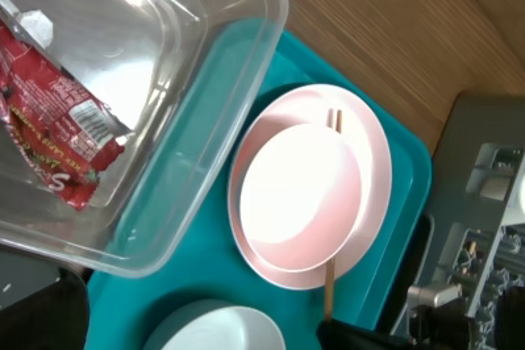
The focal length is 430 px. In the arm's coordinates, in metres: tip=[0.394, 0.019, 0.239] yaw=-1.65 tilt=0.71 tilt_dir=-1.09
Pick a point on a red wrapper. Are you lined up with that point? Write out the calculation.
Red wrapper: pixel (59, 121)
Spot straight below the gripper: (91, 173)
Error right in the image ≈ -0.016 m
Error up in the image ≈ 0.033 m
Image right, in the arm's axes = (cos(yaw), sin(yaw)) = (cos(-1.65), sin(-1.65)) = (-0.079, -0.997)
Image up, in the arm's axes = (-sin(yaw), cos(yaw)) = (0.997, -0.079)
Move = error right × image right + error up × image up = -0.016 × (-0.079, -0.997) + 0.033 × (0.997, -0.079) = (0.034, 0.013) m
New position = tip + move = (0.394, 0.019) + (0.034, 0.013) = (0.428, 0.032) m
Length of the move = √(0.034² + 0.013²) = 0.036 m
Lined up (within 0.02 m)? 0.036 ≥ 0.02, so no
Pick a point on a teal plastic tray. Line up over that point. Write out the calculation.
Teal plastic tray: pixel (205, 273)
Spot straight below the gripper: (91, 173)
Error right in the image ≈ 0.090 m
Error up in the image ≈ -0.094 m
Image right, in the arm's axes = (cos(yaw), sin(yaw)) = (cos(-1.65), sin(-1.65)) = (-0.079, -0.997)
Image up, in the arm's axes = (-sin(yaw), cos(yaw)) = (0.997, -0.079)
Move = error right × image right + error up × image up = 0.090 × (-0.079, -0.997) + (-0.094) × (0.997, -0.079) = (-0.101, -0.082) m
New position = tip + move = (0.394, 0.019) + (-0.101, -0.082) = (0.293, -0.063) m
Length of the move = √((-0.101)² + (-0.082)²) = 0.130 m
Lined up before the move (within 0.02 m)? 0.130 ≥ 0.02, so no
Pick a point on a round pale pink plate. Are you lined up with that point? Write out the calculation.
Round pale pink plate: pixel (305, 104)
Spot straight below the gripper: (91, 173)
Error right in the image ≈ 0.182 m
Error up in the image ≈ 0.046 m
Image right, in the arm's axes = (cos(yaw), sin(yaw)) = (cos(-1.65), sin(-1.65)) = (-0.079, -0.997)
Image up, in the arm's axes = (-sin(yaw), cos(yaw)) = (0.997, -0.079)
Move = error right × image right + error up × image up = 0.182 × (-0.079, -0.997) + 0.046 × (0.997, -0.079) = (0.031, -0.185) m
New position = tip + move = (0.394, 0.019) + (0.031, -0.185) = (0.425, -0.166) m
Length of the move = √(0.031² + (-0.185)²) = 0.188 m
Lined up (within 0.02 m)? 0.188 ≥ 0.02, so no
